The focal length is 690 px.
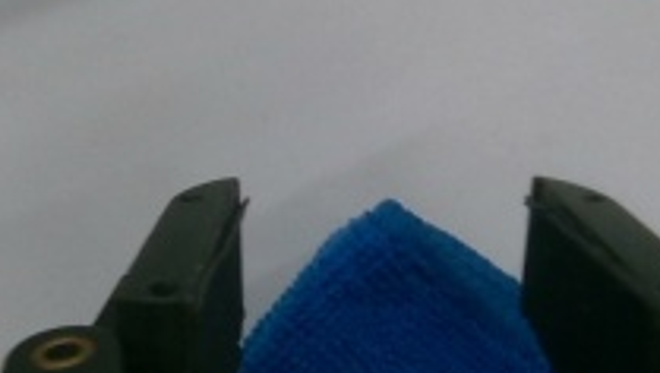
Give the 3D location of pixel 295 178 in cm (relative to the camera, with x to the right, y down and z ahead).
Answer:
(-0.8, -0.2, 14.6)

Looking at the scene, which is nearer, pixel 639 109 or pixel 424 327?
pixel 424 327

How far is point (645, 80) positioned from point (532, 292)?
0.095 meters

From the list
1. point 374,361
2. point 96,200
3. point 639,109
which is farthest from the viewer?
point 639,109

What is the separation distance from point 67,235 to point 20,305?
0.016 m

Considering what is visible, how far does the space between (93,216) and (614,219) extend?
9.8 cm

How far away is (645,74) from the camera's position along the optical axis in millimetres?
167

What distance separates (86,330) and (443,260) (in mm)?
55

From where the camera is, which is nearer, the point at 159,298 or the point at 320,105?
the point at 159,298

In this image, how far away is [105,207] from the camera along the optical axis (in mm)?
139

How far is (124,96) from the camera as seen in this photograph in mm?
149

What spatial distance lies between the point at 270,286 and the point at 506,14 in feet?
0.295

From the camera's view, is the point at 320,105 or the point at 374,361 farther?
the point at 320,105

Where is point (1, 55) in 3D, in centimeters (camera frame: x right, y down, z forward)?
(-7.3, -2.9, 15.0)

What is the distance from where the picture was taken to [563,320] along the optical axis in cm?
8.7

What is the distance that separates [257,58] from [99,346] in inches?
4.00

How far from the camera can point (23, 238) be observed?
0.440ft

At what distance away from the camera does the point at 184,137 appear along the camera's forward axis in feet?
0.482

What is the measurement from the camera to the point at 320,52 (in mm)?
159

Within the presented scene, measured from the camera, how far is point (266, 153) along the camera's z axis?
14.7cm

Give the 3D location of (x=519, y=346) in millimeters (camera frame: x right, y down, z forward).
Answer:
(28, 23, 100)

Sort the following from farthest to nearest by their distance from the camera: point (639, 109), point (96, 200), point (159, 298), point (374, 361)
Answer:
point (639, 109), point (96, 200), point (374, 361), point (159, 298)

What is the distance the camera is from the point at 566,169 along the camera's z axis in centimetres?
15.4
